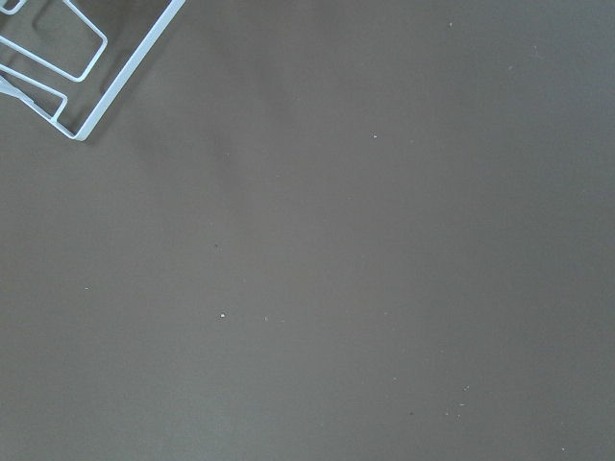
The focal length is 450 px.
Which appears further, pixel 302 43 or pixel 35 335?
pixel 35 335

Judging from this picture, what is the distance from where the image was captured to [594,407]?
1.227 feet

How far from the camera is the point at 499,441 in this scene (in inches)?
14.99

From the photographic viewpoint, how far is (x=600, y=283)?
14.49 inches

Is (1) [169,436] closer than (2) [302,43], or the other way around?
(2) [302,43]

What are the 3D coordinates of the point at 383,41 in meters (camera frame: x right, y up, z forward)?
(0.063, 0.158, 0.369)

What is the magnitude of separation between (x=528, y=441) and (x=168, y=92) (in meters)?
0.427

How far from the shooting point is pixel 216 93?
0.380 meters

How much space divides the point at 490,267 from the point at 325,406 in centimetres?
18.5

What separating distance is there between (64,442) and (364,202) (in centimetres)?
34.7

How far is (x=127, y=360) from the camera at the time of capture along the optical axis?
1.304 feet

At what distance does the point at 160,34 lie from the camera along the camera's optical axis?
38.0cm

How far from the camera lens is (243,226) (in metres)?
0.384

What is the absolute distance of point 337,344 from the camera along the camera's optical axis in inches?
15.15

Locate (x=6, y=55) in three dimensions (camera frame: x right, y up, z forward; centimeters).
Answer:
(-26.4, 15.6, 38.9)

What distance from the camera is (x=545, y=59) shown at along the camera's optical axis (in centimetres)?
36.1

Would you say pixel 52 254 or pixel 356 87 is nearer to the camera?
pixel 356 87

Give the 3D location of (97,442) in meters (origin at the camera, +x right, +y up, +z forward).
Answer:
(-0.191, -0.190, 0.404)

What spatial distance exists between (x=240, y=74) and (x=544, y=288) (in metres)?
0.311

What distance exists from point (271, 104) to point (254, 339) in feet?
0.665

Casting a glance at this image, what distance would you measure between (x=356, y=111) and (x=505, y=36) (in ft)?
0.440
